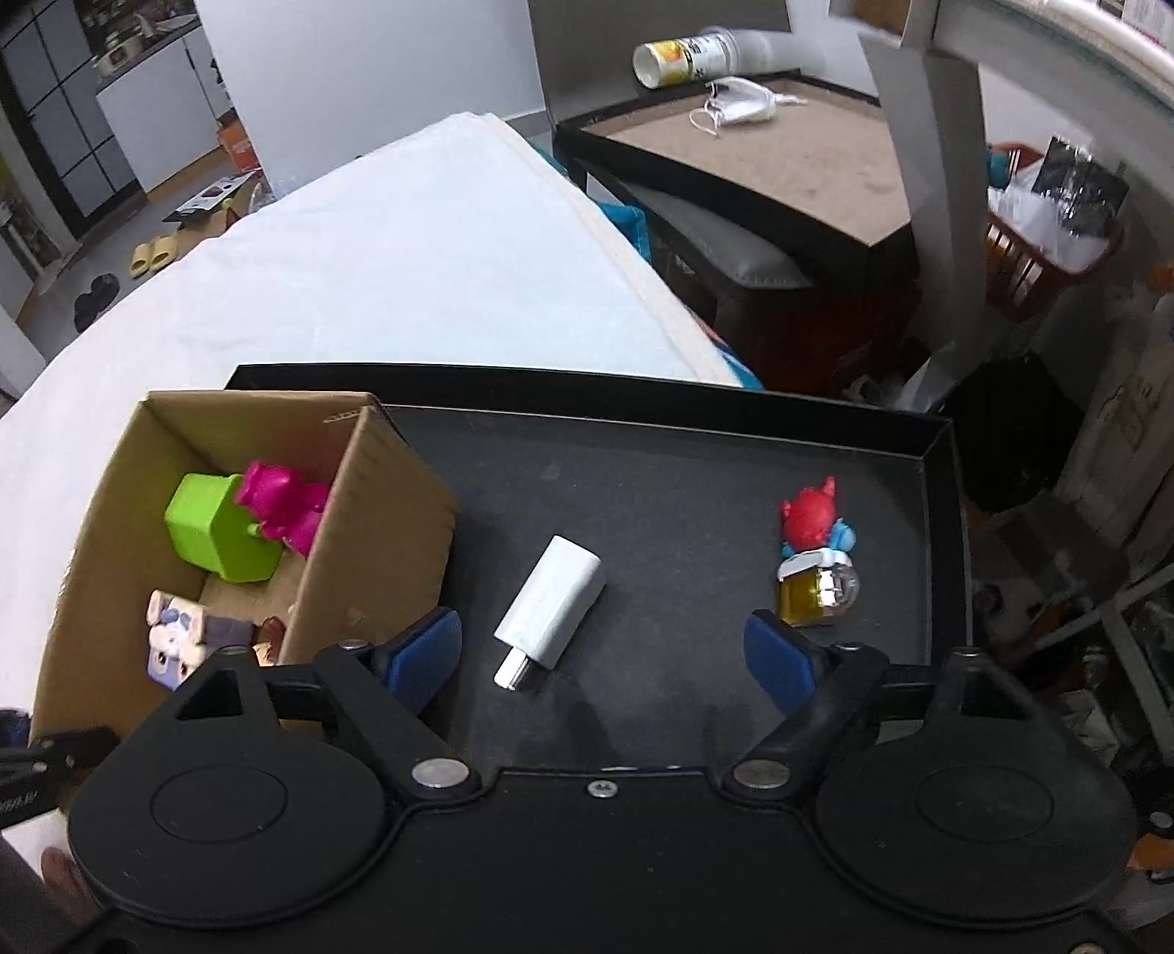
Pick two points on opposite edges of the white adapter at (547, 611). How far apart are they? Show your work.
True span ≈ 6.1 cm
Opposite edges: (500, 687), (586, 549)
Span in the image = √((586 − 500)² + (687 − 549)²) = 163 px
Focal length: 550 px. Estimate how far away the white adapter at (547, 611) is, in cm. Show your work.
Distance from the camera = focal length × true span / span in the image = 550 × 6.1 / 163 = 20.6 cm
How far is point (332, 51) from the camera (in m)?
0.881
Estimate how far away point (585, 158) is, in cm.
45.0
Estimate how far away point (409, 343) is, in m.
0.315
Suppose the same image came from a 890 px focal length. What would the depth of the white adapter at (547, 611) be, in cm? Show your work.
Distance from the camera = focal length × true span / span in the image = 890 × 6.1 / 163 = 33.3 cm
